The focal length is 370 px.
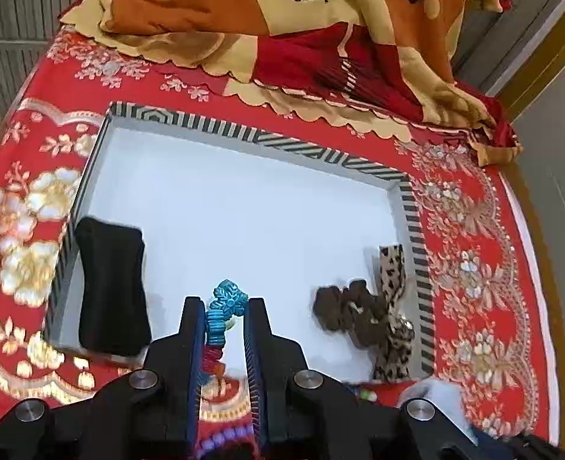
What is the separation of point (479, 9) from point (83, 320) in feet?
2.740

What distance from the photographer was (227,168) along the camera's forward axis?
0.358m

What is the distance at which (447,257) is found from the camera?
16.97 inches

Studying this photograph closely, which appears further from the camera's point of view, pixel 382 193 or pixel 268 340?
pixel 382 193

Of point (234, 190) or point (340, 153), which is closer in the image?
point (234, 190)

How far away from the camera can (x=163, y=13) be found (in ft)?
1.321

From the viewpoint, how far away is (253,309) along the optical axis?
0.377ft

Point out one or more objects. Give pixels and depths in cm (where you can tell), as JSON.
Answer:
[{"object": "white-floored tray", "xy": [255, 138], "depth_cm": 35.8}, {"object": "multicoloured bead bracelet", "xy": [226, 299]}]

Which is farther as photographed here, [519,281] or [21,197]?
[519,281]

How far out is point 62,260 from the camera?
0.769 ft

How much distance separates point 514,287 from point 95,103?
602mm

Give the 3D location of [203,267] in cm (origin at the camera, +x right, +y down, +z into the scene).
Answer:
(-6.7, 3.2, 30.5)

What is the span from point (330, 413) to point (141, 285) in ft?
0.721

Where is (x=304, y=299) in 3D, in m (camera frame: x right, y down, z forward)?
(0.021, 0.062, 0.327)

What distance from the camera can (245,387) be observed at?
27.7 centimetres

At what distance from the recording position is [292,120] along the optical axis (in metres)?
0.430

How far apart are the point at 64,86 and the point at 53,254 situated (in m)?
0.202

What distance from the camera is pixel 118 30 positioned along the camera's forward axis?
0.384m
